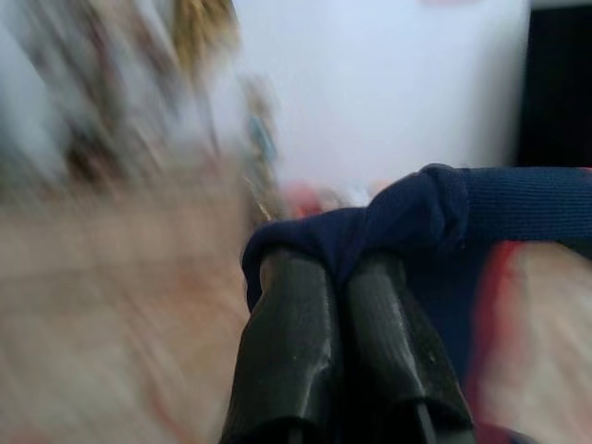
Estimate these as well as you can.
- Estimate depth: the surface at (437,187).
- 8.5 centimeters
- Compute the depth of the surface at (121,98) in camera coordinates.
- 89.2 centimeters
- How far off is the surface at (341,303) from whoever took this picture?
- 7.0 centimeters
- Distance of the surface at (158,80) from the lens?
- 92.0 centimeters
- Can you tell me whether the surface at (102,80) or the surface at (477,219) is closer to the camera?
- The surface at (477,219)
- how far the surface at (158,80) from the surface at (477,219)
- 98.1 centimeters
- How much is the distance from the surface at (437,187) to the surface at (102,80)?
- 99.8 centimeters
